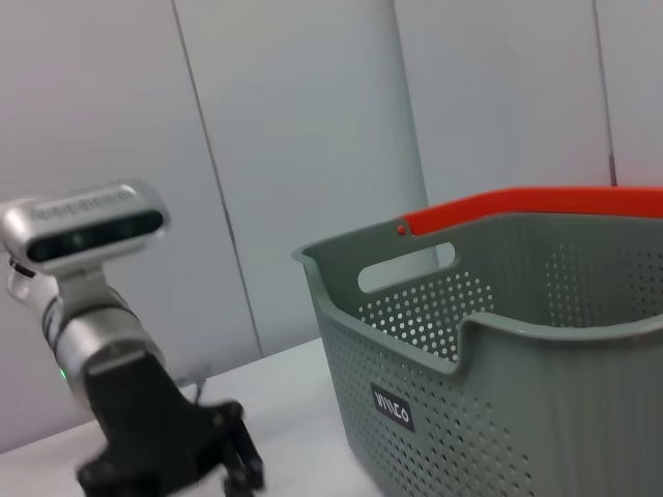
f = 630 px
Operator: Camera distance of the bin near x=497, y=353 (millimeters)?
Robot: 296 mm
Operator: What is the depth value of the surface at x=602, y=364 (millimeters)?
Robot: 269 mm
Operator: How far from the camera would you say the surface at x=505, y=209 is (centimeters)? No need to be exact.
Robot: 65 cm
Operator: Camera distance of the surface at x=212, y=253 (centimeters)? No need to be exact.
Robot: 87 cm
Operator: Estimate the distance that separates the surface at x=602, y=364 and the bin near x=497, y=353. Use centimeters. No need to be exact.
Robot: 5 cm
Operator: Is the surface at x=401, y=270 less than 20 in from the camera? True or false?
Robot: False
